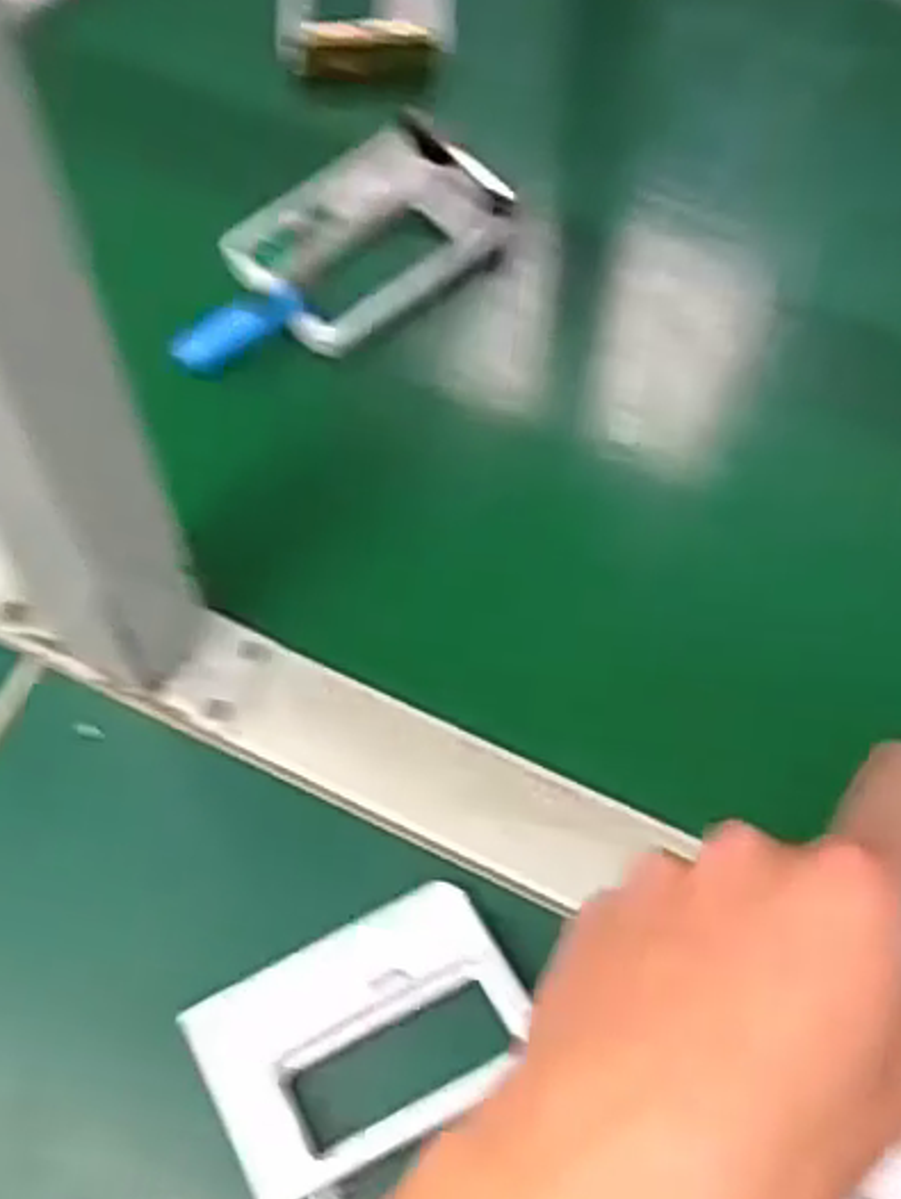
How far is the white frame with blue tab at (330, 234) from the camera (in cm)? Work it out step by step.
Edges: (178, 366), (484, 165)
True size ≈ 14.6 cm
Apparent size = √((484 − 178)² + (366 − 165)²) = 366 px
Focal length ≈ 1380 px
Distance = focal length × true size ÷ apparent size = 1380 × 14.6 ÷ 366 = 55.0 cm
